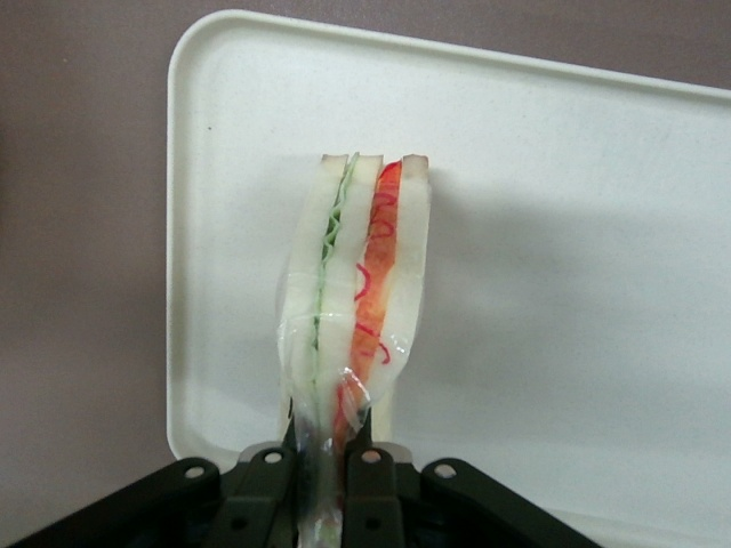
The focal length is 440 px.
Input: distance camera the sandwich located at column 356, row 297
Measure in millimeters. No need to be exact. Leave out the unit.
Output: 149
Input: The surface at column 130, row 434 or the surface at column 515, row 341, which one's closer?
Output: surface at column 515, row 341
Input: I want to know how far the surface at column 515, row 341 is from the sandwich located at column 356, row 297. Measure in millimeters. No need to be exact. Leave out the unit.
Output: 131
